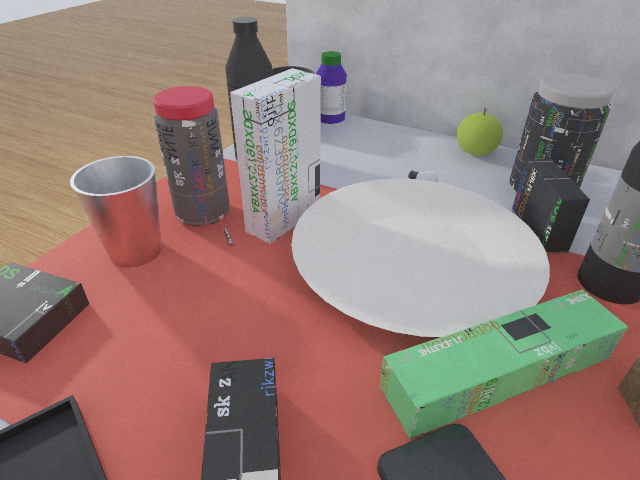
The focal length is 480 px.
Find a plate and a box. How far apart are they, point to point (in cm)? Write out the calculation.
Plate: at (419, 256), depth: about 50.0 cm
Box: at (497, 360), depth: about 34.9 cm
Difference across the image: about 7.5 cm
Depth difference = 50.0 - 34.9 = 15.1 cm
Straight-line distance = sqrt(difference across the image^2 + depth difference^2) = sqrt(7.5^2 + 15.1^2) = 16.9 cm
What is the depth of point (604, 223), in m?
0.434
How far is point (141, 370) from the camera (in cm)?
38.8
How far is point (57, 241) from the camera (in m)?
1.750
